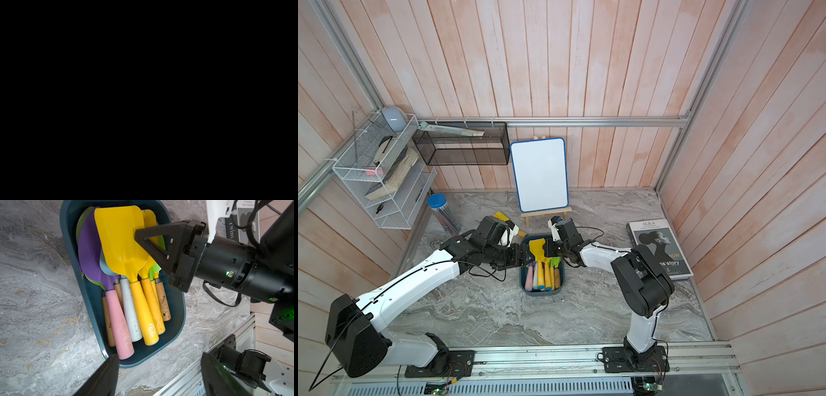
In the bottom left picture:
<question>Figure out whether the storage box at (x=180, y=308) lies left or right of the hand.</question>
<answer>right</answer>
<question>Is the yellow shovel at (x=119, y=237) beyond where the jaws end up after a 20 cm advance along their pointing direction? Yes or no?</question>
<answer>no</answer>
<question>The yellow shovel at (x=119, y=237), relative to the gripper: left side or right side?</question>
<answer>Left!</answer>
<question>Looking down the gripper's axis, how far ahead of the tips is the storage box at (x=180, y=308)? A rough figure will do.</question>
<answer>About 6 in, forward only.</answer>
